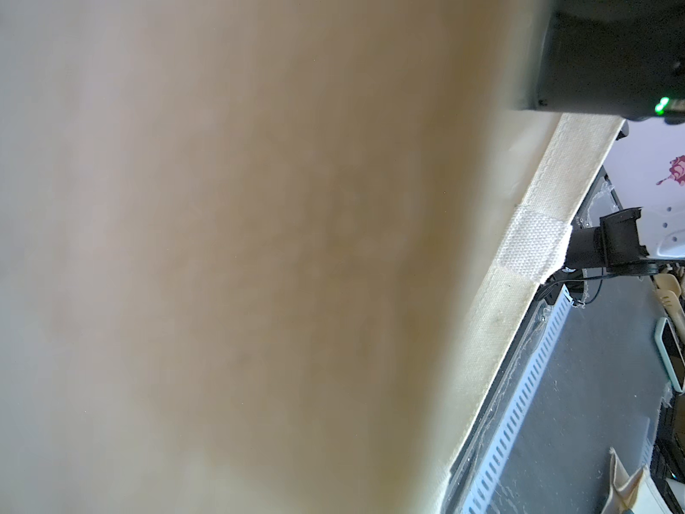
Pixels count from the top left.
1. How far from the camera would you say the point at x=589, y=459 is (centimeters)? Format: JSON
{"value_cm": 48.0}
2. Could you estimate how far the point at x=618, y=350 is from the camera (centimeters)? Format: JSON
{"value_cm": 57.2}
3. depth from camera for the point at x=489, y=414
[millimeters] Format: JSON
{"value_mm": 380}
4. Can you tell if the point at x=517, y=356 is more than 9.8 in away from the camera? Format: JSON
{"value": true}
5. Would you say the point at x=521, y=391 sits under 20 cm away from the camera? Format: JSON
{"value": false}
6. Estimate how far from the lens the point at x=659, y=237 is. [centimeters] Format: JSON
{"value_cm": 36.4}
